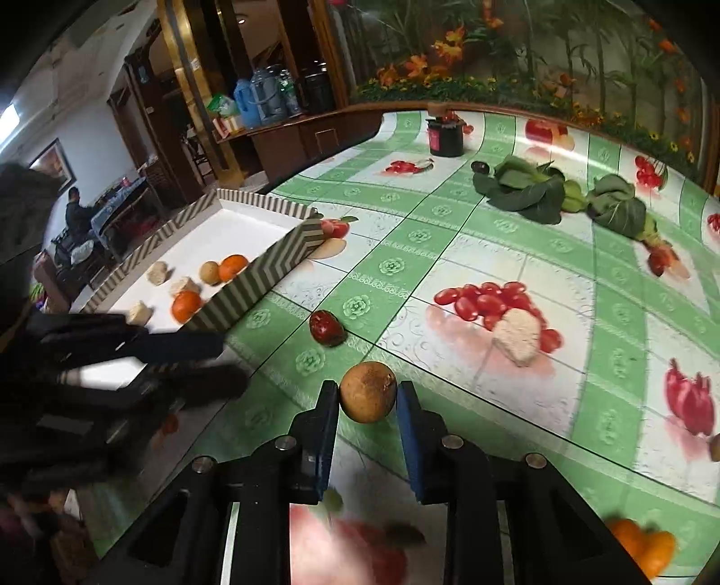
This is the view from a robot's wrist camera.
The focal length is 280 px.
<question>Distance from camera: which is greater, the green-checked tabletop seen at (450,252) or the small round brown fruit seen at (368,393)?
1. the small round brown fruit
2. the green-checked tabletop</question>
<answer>2</answer>
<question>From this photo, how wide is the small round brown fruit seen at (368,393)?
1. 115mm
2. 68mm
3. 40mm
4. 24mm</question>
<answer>4</answer>
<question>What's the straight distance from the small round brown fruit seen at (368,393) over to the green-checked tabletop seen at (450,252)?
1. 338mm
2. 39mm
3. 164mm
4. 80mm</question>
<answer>3</answer>
